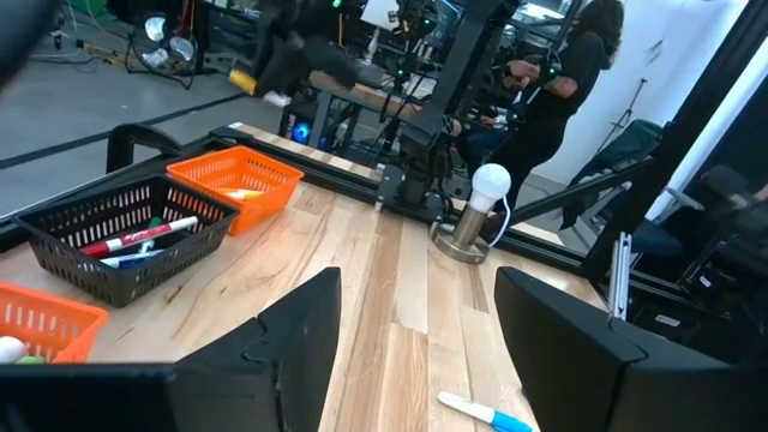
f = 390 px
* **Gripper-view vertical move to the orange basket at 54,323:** Down
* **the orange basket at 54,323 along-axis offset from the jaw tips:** 5 inches
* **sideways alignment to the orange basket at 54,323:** Left: 9 inches
